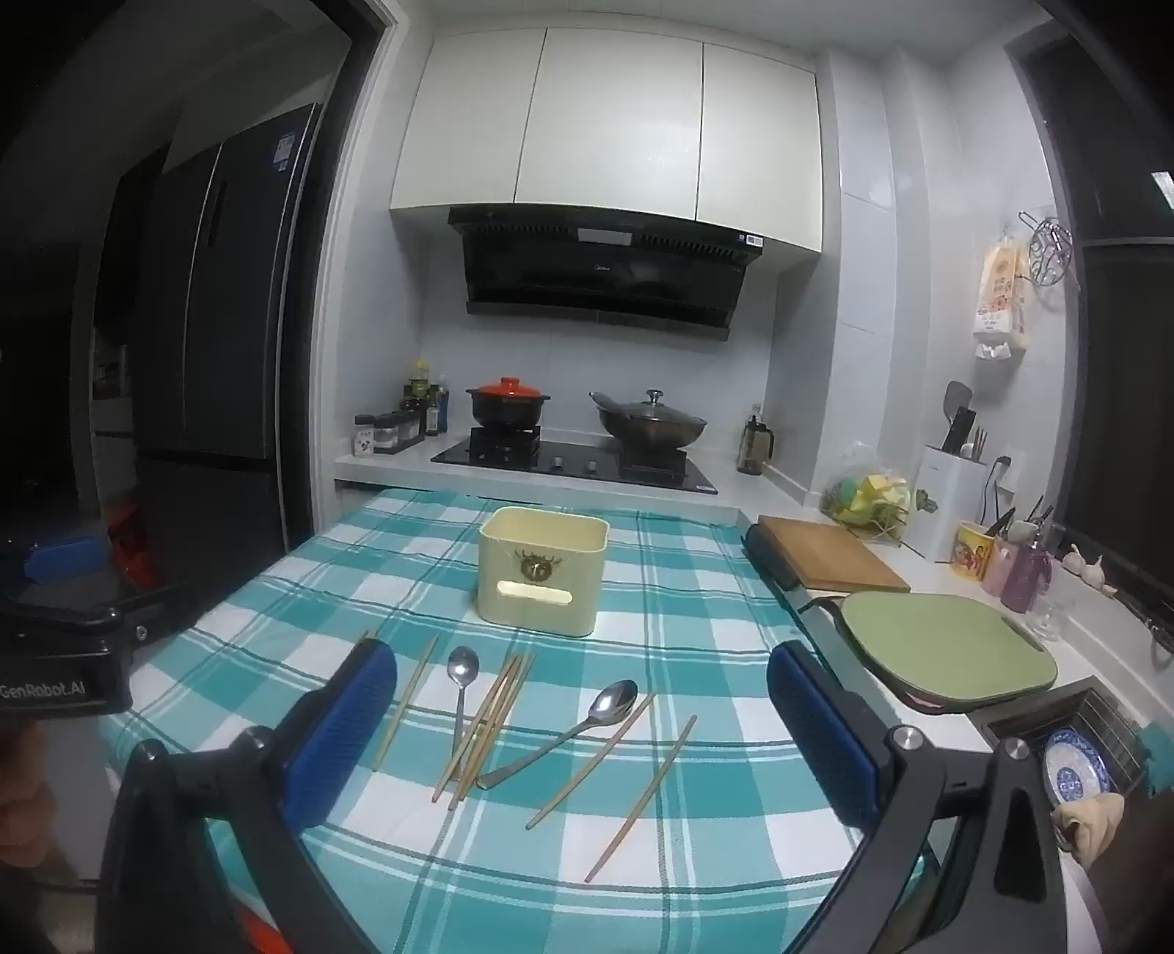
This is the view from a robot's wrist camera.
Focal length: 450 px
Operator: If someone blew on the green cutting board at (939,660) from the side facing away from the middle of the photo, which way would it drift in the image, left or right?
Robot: left
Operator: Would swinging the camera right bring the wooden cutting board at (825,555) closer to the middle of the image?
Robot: yes
